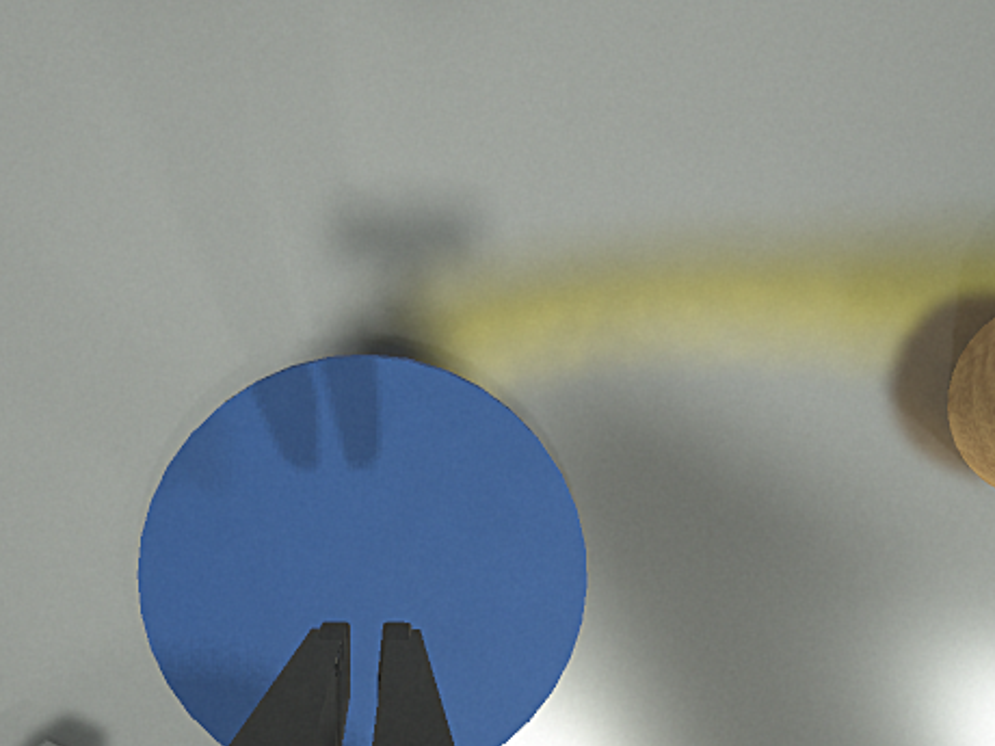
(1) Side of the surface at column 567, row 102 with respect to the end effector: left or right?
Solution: Right.
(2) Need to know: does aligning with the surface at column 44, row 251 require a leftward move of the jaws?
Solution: Yes.
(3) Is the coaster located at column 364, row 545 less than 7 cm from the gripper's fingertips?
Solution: Yes.
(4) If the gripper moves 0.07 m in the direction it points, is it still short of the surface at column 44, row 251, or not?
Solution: No.
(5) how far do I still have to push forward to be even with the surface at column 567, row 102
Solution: Roughly 1.3 in.
